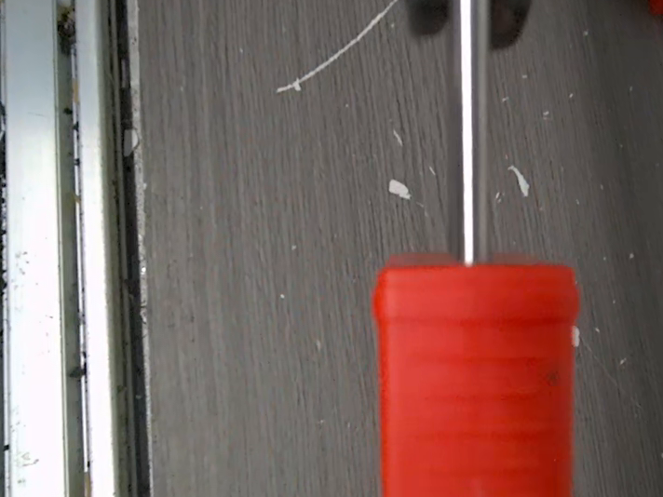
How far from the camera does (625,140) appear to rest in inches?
11.99

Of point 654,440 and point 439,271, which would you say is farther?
point 654,440

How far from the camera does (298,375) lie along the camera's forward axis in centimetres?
28.5

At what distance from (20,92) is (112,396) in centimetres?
13.6

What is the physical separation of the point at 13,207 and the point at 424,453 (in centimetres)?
28.9

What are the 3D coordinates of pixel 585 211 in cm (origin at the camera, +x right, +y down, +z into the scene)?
(12.7, -1.7, 29.6)

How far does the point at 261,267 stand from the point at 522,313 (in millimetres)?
245

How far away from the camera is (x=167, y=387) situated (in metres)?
0.288

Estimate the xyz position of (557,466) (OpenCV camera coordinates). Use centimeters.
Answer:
(2.2, 2.0, 5.8)

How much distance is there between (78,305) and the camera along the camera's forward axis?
30.4cm

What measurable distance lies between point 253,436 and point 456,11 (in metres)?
0.237

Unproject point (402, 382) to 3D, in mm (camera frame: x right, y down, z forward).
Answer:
(7, 12, 61)

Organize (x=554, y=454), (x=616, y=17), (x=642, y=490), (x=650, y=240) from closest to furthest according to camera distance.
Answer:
(x=554, y=454), (x=642, y=490), (x=650, y=240), (x=616, y=17)

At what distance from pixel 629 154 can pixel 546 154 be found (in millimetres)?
45

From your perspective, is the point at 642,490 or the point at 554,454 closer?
the point at 554,454

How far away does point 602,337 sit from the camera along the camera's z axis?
27.9cm

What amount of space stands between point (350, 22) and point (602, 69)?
5.20 inches

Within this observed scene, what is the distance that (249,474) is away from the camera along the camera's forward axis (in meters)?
0.276

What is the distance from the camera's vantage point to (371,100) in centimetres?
31.7

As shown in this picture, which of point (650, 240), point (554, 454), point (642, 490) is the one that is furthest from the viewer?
point (650, 240)

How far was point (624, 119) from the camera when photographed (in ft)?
1.008

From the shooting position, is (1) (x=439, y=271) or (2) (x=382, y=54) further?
(2) (x=382, y=54)

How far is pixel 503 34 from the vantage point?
75mm
